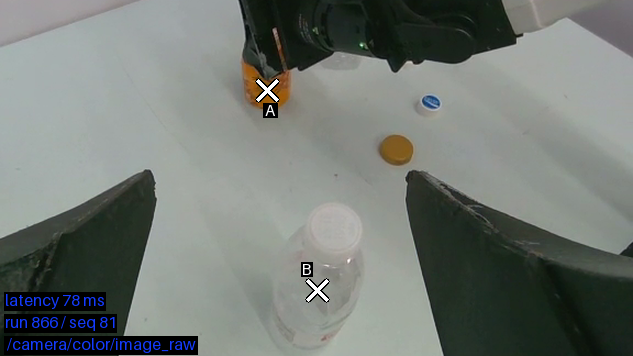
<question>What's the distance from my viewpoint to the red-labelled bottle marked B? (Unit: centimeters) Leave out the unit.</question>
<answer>27.9</answer>
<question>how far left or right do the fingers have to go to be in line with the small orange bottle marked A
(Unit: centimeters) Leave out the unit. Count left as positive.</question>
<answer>+1.9</answer>
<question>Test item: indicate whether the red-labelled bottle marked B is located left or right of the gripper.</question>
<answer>right</answer>
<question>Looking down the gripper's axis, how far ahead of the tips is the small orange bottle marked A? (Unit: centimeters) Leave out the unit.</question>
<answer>30.5</answer>
